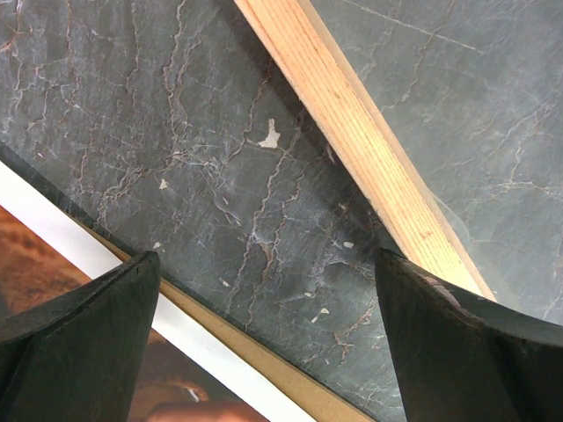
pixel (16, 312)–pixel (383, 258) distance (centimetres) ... 16.0
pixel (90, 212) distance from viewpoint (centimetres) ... 15.4
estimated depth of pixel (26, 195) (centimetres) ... 14.9
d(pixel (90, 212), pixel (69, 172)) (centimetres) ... 1.8
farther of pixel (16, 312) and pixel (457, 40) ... pixel (16, 312)
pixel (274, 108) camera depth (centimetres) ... 13.8
